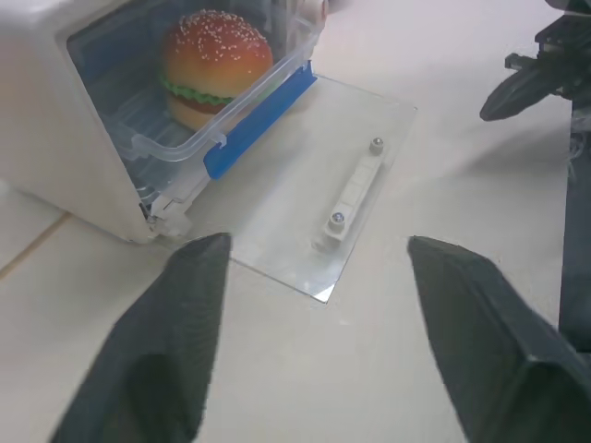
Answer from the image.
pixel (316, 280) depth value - 10 in.
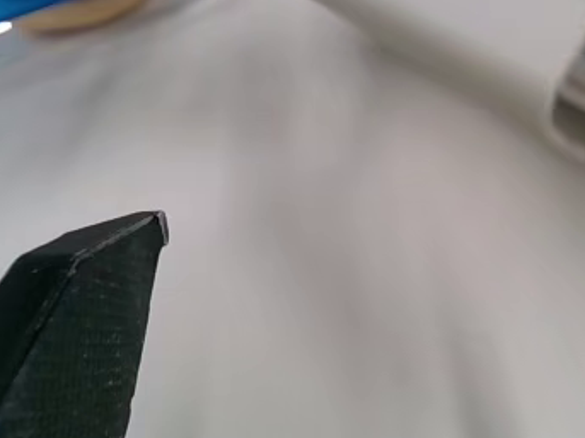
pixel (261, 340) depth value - 8 in.
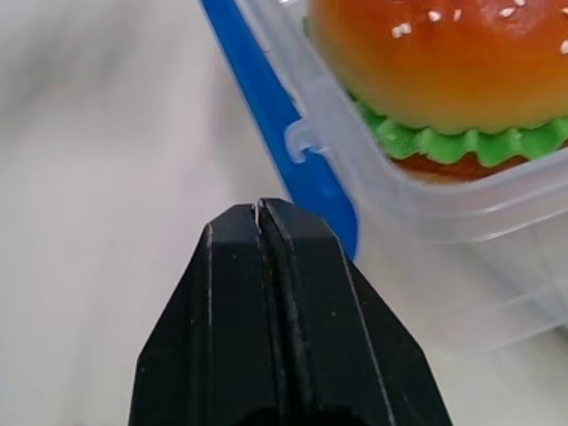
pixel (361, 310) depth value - 3 in.
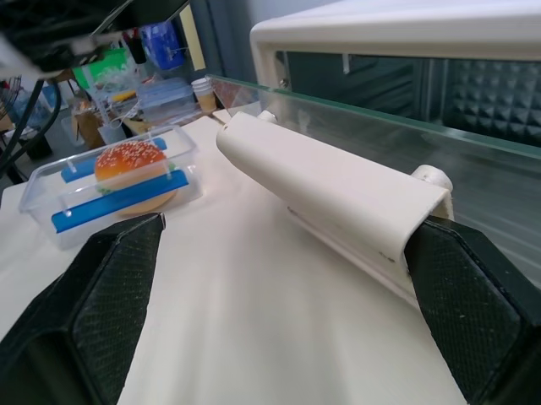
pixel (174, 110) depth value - 40 in.
